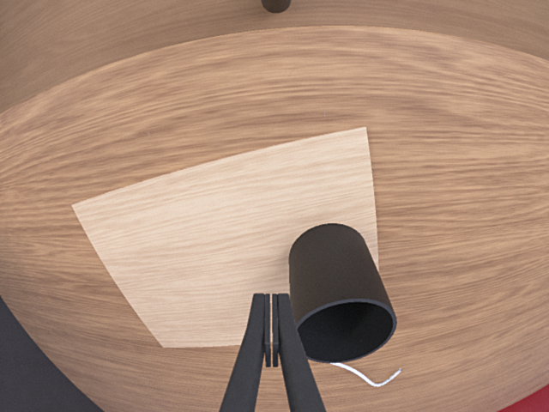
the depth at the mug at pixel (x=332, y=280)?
184 millimeters.
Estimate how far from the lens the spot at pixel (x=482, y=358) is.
390 millimeters.
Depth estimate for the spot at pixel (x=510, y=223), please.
251 millimeters.
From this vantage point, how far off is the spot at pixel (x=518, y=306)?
322 millimeters.
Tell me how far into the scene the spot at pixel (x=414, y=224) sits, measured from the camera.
254 millimeters.
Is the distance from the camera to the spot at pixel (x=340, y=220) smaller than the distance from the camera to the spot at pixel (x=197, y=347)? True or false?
True.
